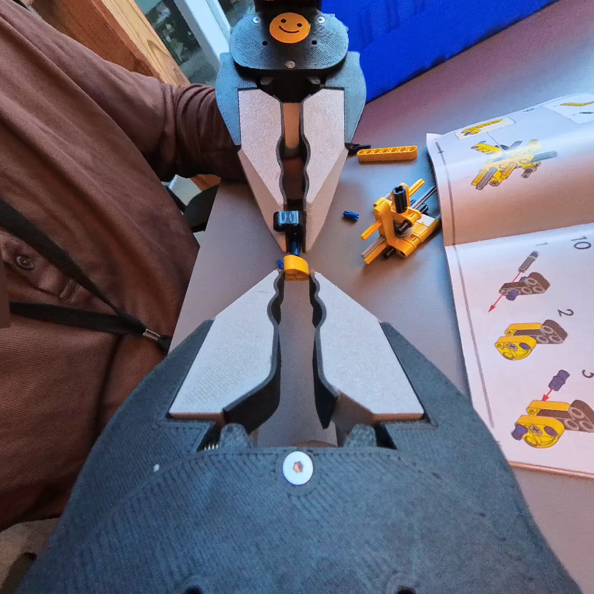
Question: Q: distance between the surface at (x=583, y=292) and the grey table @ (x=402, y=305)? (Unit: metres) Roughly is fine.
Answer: Best guess: 0.08 m.

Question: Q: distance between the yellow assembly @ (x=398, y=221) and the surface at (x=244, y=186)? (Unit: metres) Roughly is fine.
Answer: Best guess: 0.23 m.

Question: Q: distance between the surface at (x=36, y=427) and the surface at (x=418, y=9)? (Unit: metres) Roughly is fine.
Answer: Best guess: 0.47 m.

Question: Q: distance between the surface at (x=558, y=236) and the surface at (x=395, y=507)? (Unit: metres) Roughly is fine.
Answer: Best guess: 0.17 m.

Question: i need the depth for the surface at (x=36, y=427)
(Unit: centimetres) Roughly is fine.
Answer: About 19 cm from the camera.

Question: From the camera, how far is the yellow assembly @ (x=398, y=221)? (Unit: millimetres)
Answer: Close to 165 mm.

